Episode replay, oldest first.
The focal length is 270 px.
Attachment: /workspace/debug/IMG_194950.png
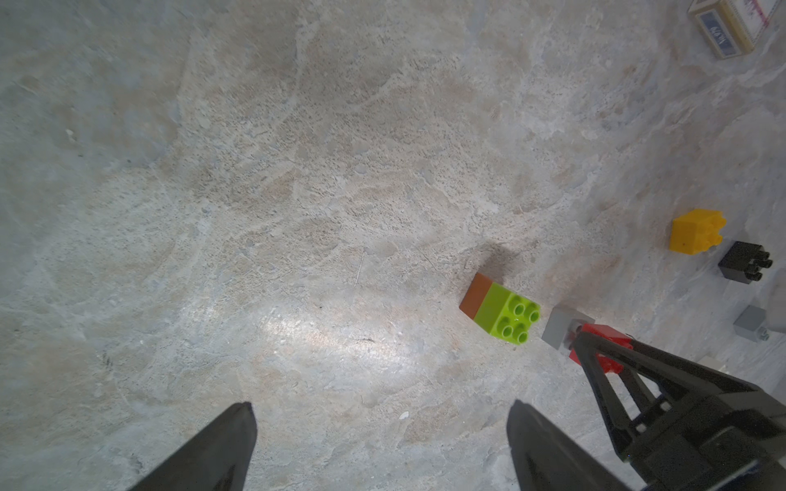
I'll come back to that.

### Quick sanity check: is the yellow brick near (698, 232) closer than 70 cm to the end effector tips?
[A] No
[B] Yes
[B]

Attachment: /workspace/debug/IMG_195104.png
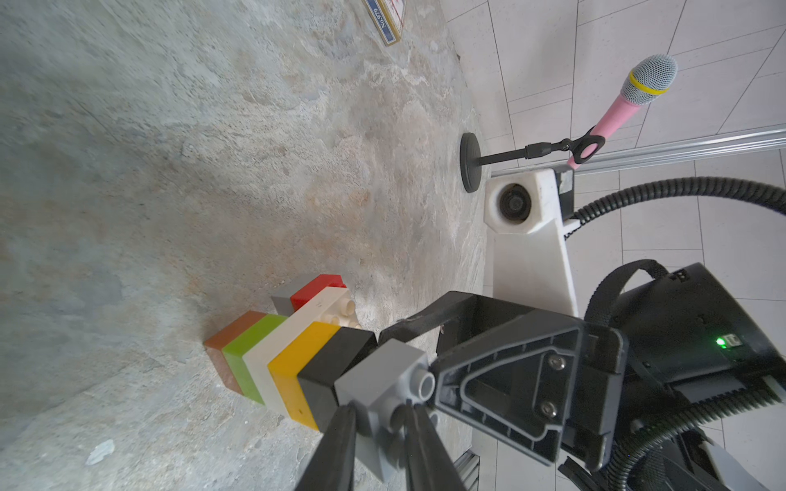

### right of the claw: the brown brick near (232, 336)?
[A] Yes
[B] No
[B]

